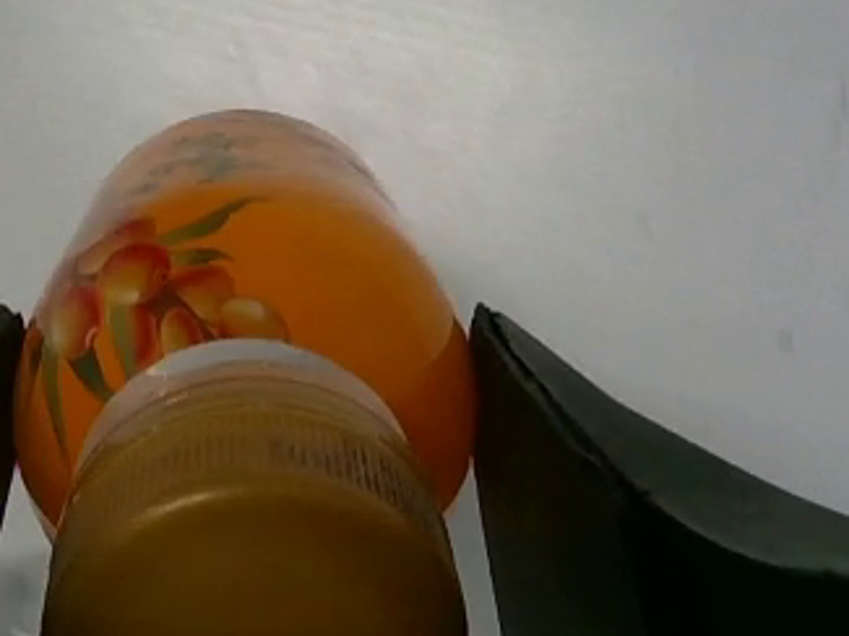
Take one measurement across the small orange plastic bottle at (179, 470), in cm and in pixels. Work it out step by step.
Physical size ~ 5.7 cm
Edges: (22, 470), (464, 470)
Size in the image = 464 - 22 = 442 px
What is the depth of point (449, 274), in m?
0.320
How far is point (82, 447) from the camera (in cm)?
11.4
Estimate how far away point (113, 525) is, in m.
0.091
